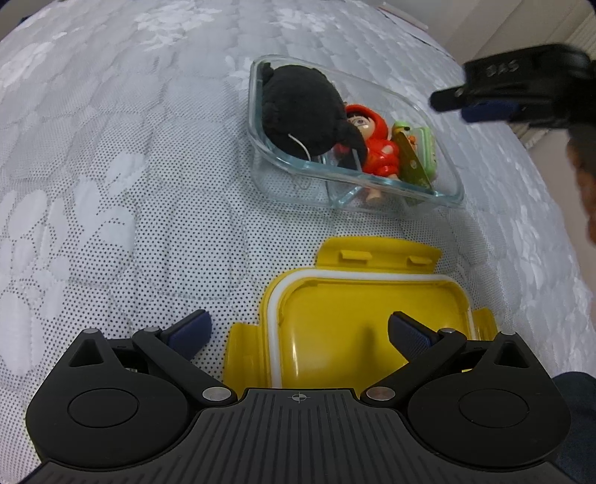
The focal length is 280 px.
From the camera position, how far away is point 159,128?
189 millimetres

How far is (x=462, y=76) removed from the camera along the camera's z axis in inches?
28.70

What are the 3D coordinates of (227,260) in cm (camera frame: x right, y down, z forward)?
(-4.4, 0.8, 16.8)

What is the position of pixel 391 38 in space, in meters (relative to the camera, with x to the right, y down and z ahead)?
(0.251, -0.569, 0.574)

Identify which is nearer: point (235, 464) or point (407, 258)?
point (235, 464)

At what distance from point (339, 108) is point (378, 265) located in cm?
12.2

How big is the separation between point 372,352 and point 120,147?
23.3cm

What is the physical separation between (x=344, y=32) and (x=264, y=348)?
0.60m

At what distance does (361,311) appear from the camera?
184 mm

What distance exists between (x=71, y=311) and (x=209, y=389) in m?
0.12

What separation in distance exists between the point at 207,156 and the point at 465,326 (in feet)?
0.85

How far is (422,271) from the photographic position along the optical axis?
0.22m

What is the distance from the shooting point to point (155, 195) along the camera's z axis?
16.7cm

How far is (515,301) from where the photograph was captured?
270 millimetres

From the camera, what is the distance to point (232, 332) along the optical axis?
139 millimetres

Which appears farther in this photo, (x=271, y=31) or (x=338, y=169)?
(x=271, y=31)

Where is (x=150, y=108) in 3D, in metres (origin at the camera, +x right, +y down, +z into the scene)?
(-0.127, -0.118, 0.194)

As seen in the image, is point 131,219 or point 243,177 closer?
point 131,219

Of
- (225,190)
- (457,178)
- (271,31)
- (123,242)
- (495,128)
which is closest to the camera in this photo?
(123,242)

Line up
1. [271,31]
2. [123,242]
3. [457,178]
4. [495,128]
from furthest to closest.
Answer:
1. [495,128]
2. [271,31]
3. [457,178]
4. [123,242]

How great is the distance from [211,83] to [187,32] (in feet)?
0.47

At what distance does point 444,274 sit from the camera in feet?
0.77

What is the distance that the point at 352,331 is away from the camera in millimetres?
175
